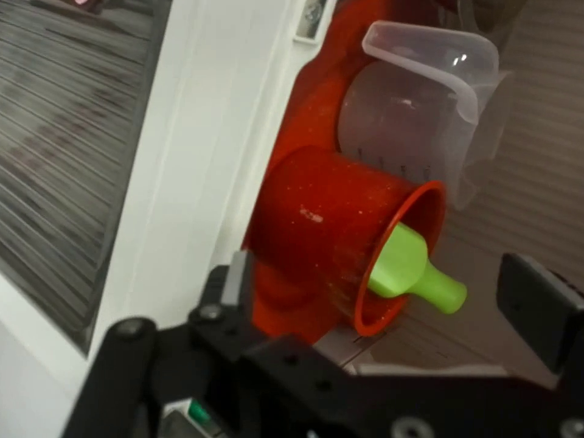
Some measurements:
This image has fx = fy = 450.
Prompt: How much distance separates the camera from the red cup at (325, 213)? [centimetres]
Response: Estimated at 23.5 centimetres.

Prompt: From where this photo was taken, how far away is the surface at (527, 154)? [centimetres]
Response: It's 38.0 centimetres away.

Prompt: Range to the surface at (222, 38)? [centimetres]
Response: The depth is 18.0 centimetres.

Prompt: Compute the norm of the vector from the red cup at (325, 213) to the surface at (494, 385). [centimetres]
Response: Around 14.9 centimetres.

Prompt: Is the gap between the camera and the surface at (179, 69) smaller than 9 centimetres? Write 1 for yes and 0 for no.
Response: 0

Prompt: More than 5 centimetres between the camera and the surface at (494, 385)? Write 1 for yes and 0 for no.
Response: 1

